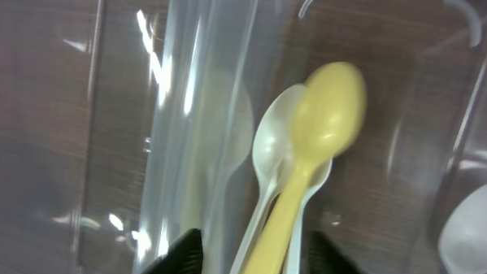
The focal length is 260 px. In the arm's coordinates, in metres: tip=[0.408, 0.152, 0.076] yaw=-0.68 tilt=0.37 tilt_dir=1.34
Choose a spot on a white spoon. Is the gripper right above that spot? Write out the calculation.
White spoon: at (479, 236)
Going straight down, the gripper lands at: (277, 185)
Error right in the picture ≈ 0.123 m
Error up in the picture ≈ -0.024 m
Picture right, in the arm's axes = (cos(yaw), sin(yaw)) = (cos(-0.68), sin(-0.68)) = (0.778, -0.629)
Picture up, in the arm's axes = (-sin(yaw), cos(yaw)) = (0.629, 0.778)
Move = error right × picture right + error up × picture up = 0.123 × (0.778, -0.629) + (-0.024) × (0.629, 0.778) = (0.081, -0.096) m
Target = tip + move = (0.408, 0.152) + (0.081, -0.096) = (0.489, 0.056) m
Length of the move = √(0.081² + (-0.096)²) = 0.126 m
Lined up (within 0.02 m)? 0.126 ≥ 0.02, so no
